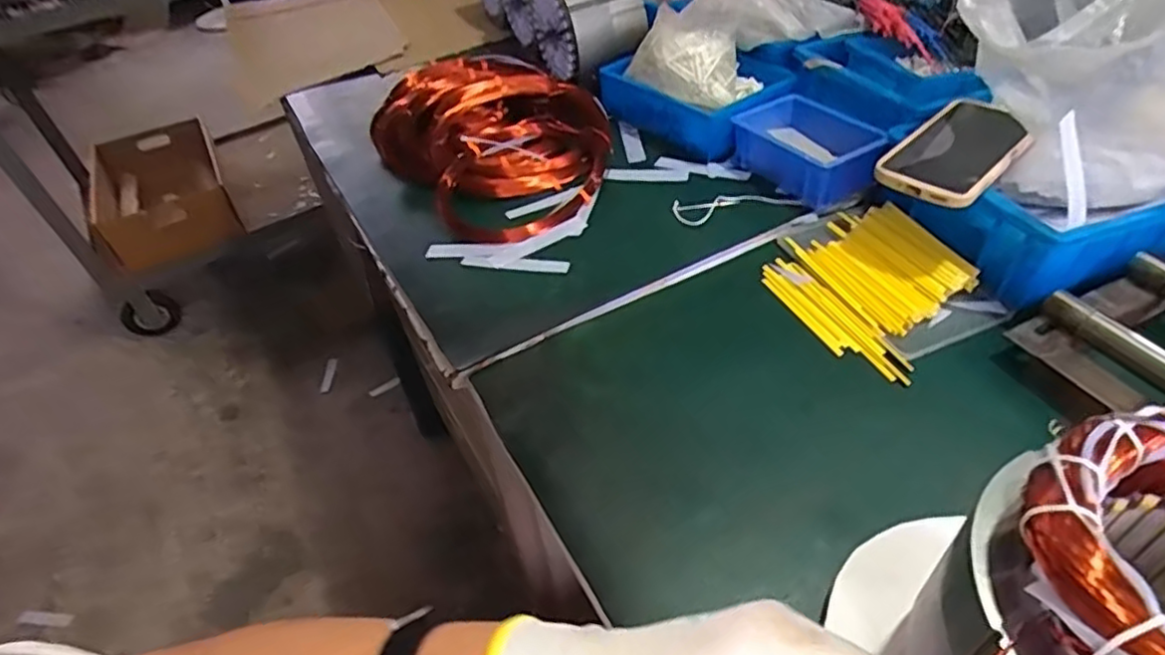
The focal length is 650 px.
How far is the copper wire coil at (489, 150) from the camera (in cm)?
77.4
